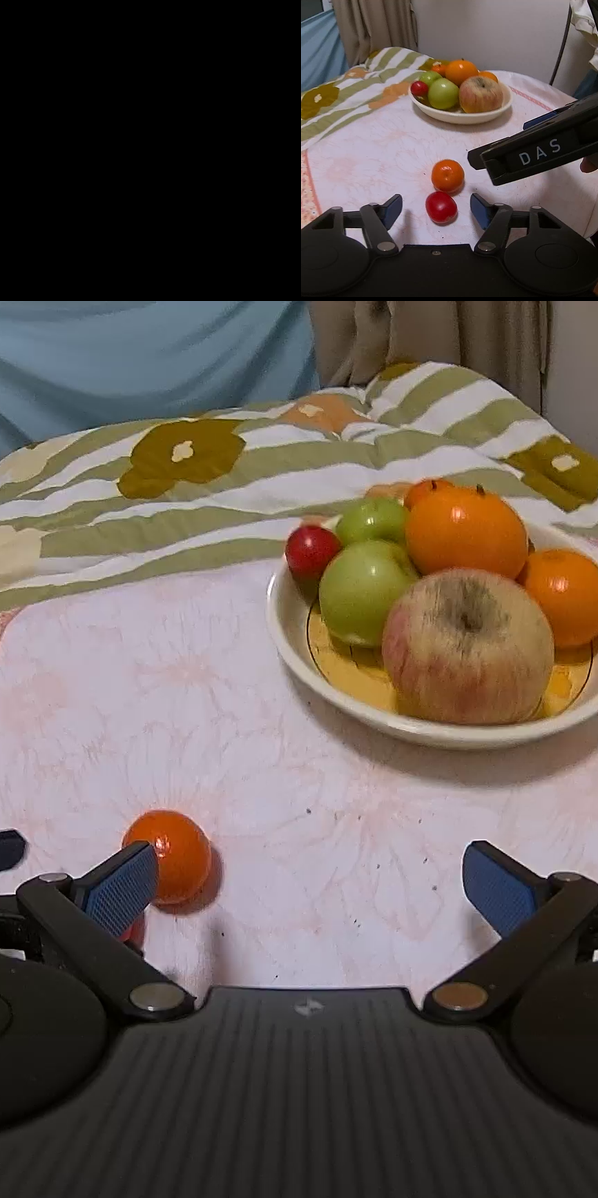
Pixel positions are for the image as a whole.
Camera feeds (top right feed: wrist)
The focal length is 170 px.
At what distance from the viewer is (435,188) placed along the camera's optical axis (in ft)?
0.649

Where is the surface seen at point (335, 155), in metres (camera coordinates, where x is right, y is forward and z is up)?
(-0.181, 0.230, -0.008)

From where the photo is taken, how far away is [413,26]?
3.821 ft

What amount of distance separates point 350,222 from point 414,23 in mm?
1561

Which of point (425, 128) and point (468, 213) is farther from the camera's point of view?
point (425, 128)

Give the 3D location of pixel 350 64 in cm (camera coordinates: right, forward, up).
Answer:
(-75.5, 104.8, 67.4)

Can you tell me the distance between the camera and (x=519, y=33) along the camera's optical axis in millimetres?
725

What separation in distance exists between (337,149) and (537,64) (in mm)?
980

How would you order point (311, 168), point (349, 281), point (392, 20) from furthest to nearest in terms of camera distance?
1. point (392, 20)
2. point (311, 168)
3. point (349, 281)

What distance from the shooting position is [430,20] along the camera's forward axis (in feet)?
3.481

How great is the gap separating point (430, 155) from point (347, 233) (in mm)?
148

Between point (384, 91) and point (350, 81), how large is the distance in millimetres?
204

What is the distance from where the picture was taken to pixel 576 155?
2.58 inches

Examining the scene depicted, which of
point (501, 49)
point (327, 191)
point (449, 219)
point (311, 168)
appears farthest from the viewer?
point (501, 49)

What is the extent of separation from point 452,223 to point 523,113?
0.253 meters

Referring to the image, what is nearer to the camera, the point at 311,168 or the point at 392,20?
the point at 311,168

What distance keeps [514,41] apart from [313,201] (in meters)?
1.078

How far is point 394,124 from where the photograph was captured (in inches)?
10.99

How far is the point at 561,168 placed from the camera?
222 millimetres

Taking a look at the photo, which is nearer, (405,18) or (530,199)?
(530,199)

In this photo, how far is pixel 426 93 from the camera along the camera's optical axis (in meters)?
0.289

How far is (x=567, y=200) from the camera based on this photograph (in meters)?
0.183

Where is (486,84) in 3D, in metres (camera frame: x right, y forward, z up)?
(0.059, 0.251, 0.101)
